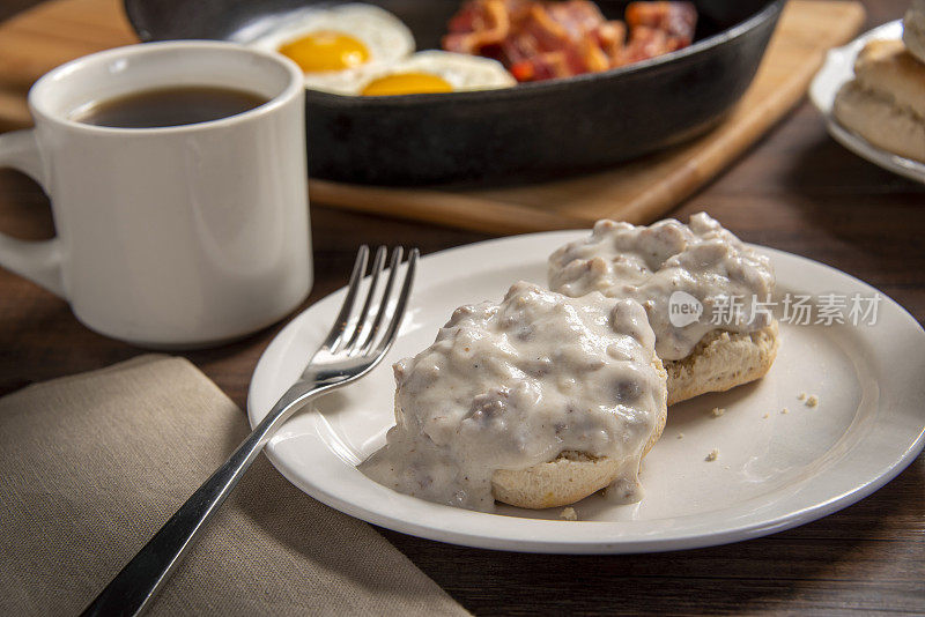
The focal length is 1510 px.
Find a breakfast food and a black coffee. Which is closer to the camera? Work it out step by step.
Breakfast food: at (526, 404), depth ≈ 44.3 cm
Black coffee: at (170, 106), depth ≈ 56.6 cm
Depths: 44.3 < 56.6
Closer: breakfast food
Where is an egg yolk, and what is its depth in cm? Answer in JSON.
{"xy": [407, 84], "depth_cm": 72.0}
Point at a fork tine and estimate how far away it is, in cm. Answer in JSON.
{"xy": [399, 305], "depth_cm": 53.4}
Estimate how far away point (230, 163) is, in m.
0.529
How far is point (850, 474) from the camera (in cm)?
44.7
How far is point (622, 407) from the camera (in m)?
0.449
